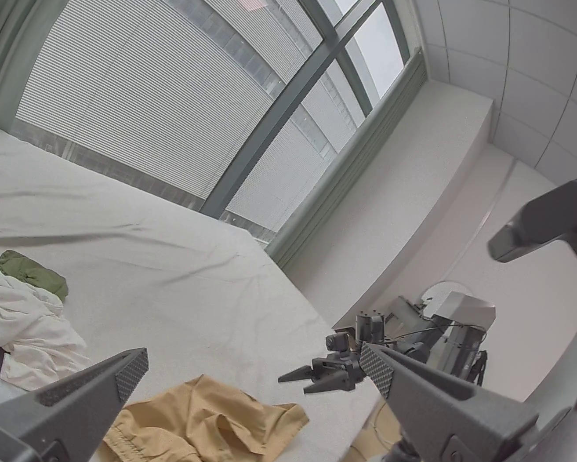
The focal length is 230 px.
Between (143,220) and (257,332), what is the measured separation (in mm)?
658

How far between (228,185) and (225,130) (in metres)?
0.384

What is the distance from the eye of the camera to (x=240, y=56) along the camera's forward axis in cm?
118.4

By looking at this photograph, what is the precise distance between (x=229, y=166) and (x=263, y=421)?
154.0 cm

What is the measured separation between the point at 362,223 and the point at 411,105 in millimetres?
1455

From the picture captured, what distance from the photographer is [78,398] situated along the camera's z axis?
0.112 ft

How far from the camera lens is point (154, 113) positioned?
1.051m

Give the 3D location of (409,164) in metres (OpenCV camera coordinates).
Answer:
(1.206, -0.646, 2.118)

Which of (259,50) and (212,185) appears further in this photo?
(212,185)

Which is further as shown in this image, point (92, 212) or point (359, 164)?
point (359, 164)

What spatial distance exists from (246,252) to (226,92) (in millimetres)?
1038

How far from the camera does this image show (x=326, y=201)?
2192 millimetres

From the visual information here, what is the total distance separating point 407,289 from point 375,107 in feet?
6.315

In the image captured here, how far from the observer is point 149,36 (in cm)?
79.8

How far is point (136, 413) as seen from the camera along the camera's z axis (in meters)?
0.243

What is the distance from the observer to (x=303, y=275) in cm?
232.7

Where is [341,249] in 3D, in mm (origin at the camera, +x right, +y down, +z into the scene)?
(522, 178, 2232)

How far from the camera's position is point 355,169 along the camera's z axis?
2.206m

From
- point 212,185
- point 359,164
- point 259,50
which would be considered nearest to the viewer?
point 259,50

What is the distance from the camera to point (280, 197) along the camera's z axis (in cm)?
197.1

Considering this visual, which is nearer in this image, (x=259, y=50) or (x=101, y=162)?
(x=101, y=162)

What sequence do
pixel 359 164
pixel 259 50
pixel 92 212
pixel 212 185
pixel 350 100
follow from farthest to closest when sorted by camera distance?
pixel 359 164 → pixel 350 100 → pixel 212 185 → pixel 259 50 → pixel 92 212

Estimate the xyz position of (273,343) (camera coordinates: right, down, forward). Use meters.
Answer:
(-0.043, 0.408, 0.771)
